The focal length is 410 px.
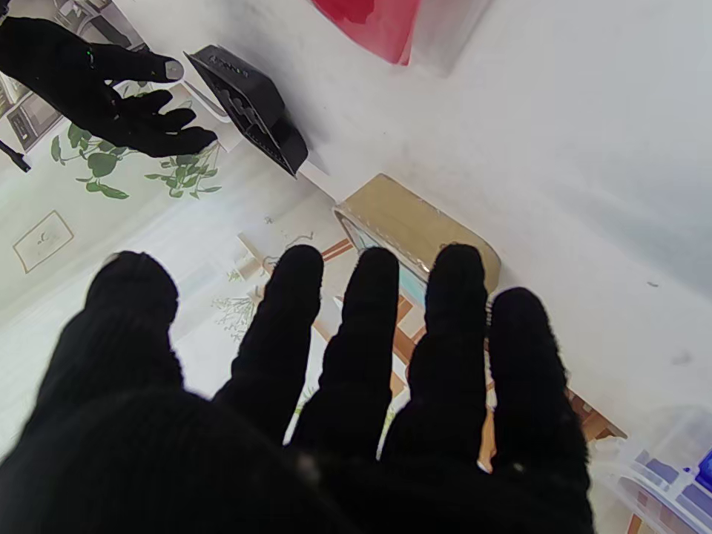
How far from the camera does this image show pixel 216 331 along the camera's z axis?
26.05 inches

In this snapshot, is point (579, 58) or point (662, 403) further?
point (662, 403)

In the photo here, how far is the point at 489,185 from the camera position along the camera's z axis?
0.260m

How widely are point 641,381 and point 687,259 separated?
15.7cm

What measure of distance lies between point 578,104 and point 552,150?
0.032 meters

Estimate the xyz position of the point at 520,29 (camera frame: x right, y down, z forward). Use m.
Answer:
(0.063, -0.092, 0.161)

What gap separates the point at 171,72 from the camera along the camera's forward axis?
340 millimetres

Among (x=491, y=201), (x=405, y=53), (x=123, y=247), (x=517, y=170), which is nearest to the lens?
(x=405, y=53)

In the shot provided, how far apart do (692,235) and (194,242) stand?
2.433ft

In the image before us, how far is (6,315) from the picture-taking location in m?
0.754

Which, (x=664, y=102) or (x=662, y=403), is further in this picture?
(x=662, y=403)

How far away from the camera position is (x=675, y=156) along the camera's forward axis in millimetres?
158

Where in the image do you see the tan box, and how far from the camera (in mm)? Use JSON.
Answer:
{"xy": [414, 223], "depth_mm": 347}

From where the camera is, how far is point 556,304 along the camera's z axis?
0.316 metres

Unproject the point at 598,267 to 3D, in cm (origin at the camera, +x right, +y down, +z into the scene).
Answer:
(13.6, 0.0, 24.3)

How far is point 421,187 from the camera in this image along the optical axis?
0.335m

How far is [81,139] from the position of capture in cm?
92.8

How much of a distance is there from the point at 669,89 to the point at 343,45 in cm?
18.1
